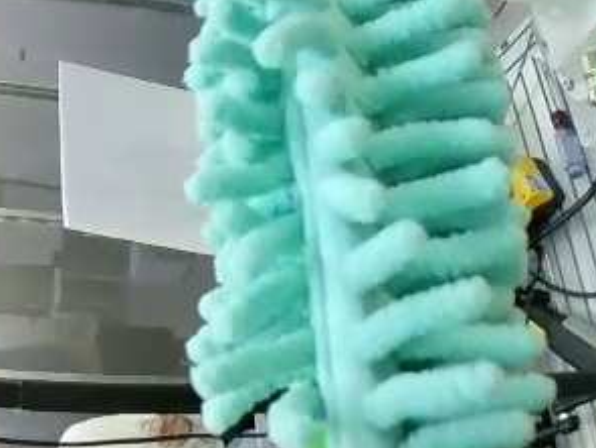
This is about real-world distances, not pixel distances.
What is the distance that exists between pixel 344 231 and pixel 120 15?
352.4 centimetres

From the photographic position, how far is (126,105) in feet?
3.122

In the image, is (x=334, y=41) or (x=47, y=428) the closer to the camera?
(x=334, y=41)

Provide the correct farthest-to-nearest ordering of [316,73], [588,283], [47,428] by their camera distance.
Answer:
1. [47,428]
2. [588,283]
3. [316,73]

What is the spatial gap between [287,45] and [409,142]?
0.086 ft

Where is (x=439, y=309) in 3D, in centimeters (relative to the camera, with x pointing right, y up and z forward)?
(2.2, -1.3, 11.0)

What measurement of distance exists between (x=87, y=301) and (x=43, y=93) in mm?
964

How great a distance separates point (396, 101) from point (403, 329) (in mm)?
39

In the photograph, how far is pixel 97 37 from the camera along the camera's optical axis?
10.800ft

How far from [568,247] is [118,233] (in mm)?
520

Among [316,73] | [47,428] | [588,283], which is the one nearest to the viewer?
[316,73]

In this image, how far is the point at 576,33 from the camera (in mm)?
702

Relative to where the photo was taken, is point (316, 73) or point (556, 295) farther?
point (556, 295)

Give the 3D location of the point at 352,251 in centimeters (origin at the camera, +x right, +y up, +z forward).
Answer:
(0.9, -0.4, 11.5)

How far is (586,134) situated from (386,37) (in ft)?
2.443

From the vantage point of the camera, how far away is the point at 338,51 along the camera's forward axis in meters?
0.123

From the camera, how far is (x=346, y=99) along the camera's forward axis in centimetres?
12.0

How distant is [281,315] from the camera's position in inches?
5.19

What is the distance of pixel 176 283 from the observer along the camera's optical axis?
9.892ft

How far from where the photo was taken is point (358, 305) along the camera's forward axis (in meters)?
0.113

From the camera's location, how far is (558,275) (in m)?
0.842

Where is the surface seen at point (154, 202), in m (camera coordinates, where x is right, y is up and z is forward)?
(-0.150, 0.021, 0.745)
